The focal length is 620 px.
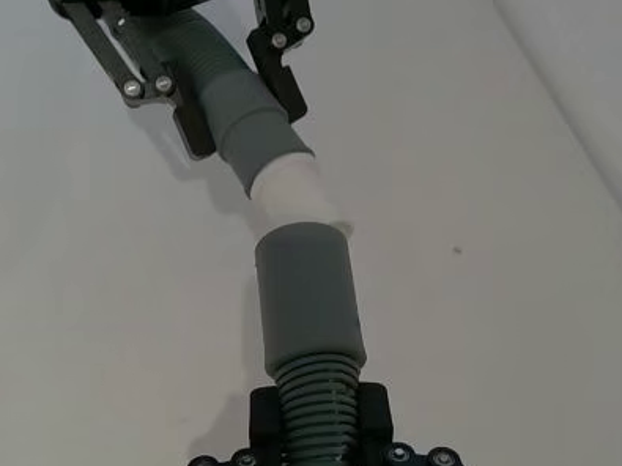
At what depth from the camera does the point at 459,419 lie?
0.32 m

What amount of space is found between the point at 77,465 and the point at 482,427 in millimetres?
205

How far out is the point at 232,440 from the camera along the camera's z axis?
0.904 feet

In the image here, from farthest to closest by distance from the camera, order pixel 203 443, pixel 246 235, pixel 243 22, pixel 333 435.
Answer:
pixel 243 22, pixel 246 235, pixel 203 443, pixel 333 435

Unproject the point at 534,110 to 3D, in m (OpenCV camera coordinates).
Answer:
(0.161, -0.087, 0.457)

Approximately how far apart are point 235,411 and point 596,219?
279mm

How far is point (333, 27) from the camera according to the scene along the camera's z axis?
1.445 ft

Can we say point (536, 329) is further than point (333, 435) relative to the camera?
Yes

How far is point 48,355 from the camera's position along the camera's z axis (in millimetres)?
270

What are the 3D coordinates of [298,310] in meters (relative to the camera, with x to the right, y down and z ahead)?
(-0.003, 0.021, 0.163)

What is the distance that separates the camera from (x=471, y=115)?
17.21 inches

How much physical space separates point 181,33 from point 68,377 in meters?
0.15

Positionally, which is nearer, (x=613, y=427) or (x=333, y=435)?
(x=333, y=435)

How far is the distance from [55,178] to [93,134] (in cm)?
3.5

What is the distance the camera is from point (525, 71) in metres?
0.48

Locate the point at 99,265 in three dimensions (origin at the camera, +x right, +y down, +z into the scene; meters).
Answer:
(-0.104, 0.016, 0.302)

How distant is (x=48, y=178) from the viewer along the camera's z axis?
0.32 meters

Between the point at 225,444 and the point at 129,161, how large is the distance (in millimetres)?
162

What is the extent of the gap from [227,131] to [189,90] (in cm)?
2.4

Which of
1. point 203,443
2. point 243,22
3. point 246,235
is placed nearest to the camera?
point 203,443

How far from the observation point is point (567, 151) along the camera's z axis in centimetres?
44.3

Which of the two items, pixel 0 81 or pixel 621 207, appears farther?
pixel 621 207

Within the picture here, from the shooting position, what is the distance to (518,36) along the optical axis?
0.51 meters
